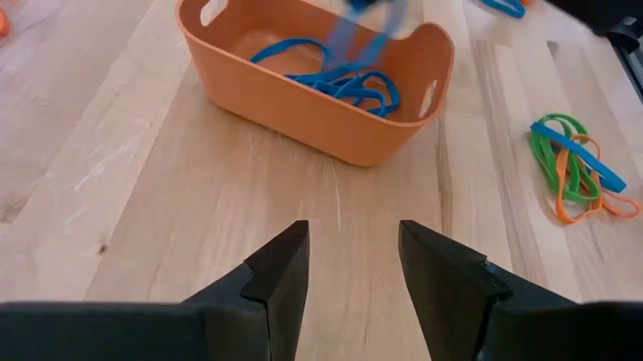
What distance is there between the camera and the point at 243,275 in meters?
0.068

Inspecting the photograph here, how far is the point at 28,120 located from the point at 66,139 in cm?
2.6

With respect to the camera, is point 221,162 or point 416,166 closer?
point 221,162

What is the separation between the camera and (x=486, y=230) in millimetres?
214

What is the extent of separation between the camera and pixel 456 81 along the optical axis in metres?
0.282

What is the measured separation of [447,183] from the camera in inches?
8.94

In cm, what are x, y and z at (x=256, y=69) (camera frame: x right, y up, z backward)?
(-3.4, 5.8, -16.6)

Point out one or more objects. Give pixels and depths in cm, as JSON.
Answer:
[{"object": "orange basket", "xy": [312, 95], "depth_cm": 16.5}]

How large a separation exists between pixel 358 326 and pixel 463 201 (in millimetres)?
113

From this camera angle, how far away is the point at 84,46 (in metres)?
0.222

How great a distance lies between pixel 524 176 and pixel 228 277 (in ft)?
0.812

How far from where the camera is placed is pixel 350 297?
6.95 inches

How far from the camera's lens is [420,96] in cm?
21.4

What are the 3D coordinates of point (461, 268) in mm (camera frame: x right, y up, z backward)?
(30, -19, -71)

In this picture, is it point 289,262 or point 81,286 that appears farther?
point 81,286

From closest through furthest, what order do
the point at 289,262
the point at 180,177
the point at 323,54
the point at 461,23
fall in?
the point at 289,262, the point at 180,177, the point at 323,54, the point at 461,23

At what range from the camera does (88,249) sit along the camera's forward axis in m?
0.162

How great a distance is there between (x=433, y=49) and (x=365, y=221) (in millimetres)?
116
